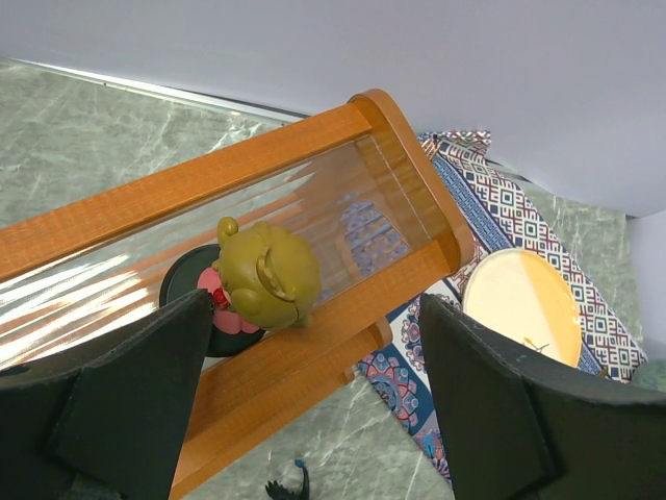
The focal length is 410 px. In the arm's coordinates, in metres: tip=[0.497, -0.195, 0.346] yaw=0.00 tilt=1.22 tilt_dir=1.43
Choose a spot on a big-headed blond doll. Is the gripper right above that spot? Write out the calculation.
Big-headed blond doll: pixel (266, 275)
Going straight down, the gripper lands at: (315, 301)
Offset right in the image: about -0.022 m
Offset up in the image: about 0.004 m
Image right, in the arm's axes = (cos(yaw), sin(yaw)) = (cos(0.00), sin(0.00)) = (1.000, 0.000)
Image up, in the arm's axes = (-sin(yaw), cos(yaw)) = (0.000, 1.000)
Move = offset right * image right + offset up * image up = -0.022 * (1.000, 0.000) + 0.004 * (0.000, 1.000) = (-0.022, 0.004) m
Goal = tip + move = (0.497, -0.195) + (-0.022, 0.004) = (0.475, -0.191) m
Length of the move = sqrt((-0.022)^2 + 0.004^2) = 0.022 m
Lined up (within 0.02 m)? 0.022 >= 0.02, so no
